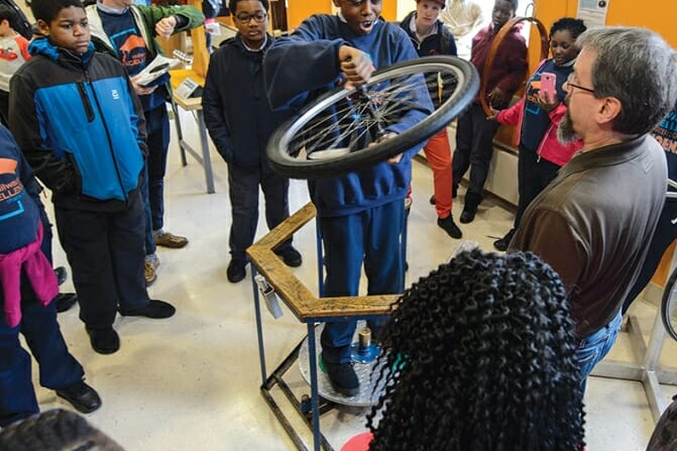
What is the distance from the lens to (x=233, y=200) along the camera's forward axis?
3023mm

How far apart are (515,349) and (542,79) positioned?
2.59 m

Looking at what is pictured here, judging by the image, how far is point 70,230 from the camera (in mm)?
2336

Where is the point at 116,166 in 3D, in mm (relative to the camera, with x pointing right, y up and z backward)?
(-963, 256, -2255)

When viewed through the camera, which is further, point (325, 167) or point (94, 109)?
point (94, 109)

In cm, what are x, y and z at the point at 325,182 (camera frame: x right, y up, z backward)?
(-4, 15, -179)

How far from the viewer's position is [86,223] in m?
2.32

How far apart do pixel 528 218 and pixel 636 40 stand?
473 mm

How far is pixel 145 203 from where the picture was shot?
2.74 metres

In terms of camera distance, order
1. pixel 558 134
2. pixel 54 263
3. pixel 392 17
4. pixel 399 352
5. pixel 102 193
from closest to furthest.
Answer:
pixel 399 352, pixel 558 134, pixel 102 193, pixel 54 263, pixel 392 17

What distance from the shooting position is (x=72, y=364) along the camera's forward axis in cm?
230

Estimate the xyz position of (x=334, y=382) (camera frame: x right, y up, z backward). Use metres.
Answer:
(-0.02, -0.68, -2.27)

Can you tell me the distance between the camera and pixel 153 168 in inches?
130

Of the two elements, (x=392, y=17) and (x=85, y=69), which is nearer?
(x=85, y=69)

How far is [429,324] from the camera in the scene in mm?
688

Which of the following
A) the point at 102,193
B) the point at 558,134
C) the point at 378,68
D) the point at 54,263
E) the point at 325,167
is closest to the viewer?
the point at 325,167

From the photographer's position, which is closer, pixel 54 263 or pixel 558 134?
pixel 558 134

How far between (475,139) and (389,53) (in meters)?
2.07

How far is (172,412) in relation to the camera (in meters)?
2.34

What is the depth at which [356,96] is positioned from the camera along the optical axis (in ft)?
5.77

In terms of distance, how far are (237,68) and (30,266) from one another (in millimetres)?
1384

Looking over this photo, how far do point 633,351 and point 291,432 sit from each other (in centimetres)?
179

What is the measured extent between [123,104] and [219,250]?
4.67 ft
